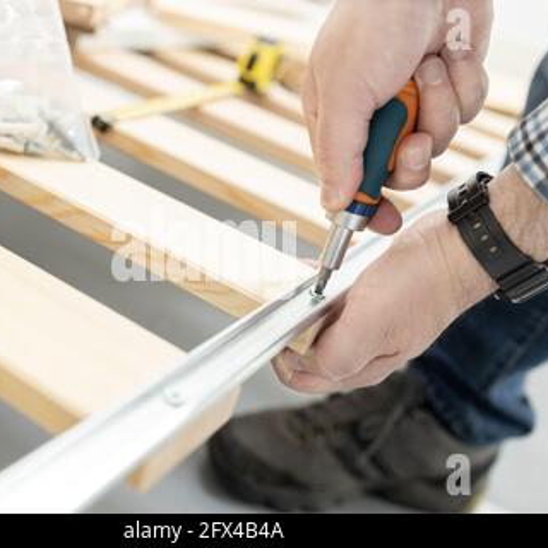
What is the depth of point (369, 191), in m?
0.541
